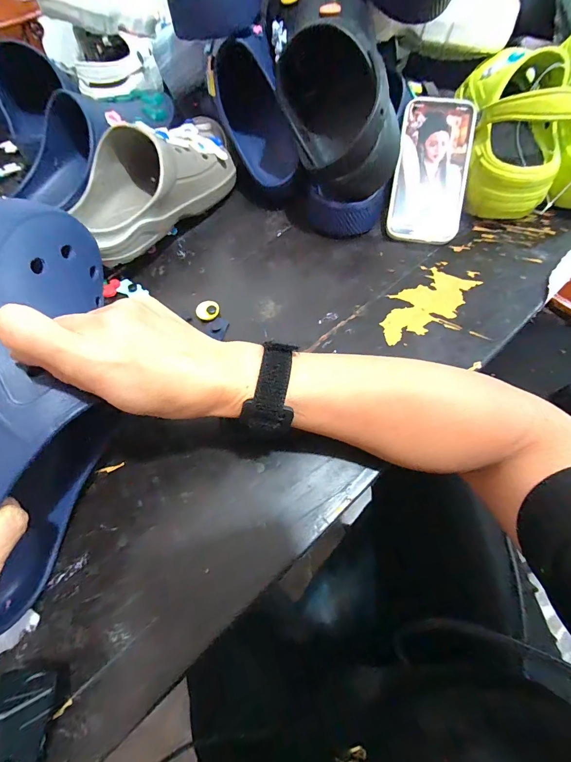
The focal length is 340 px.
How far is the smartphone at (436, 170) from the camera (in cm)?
40.8
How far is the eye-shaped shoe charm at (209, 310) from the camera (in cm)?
37.1
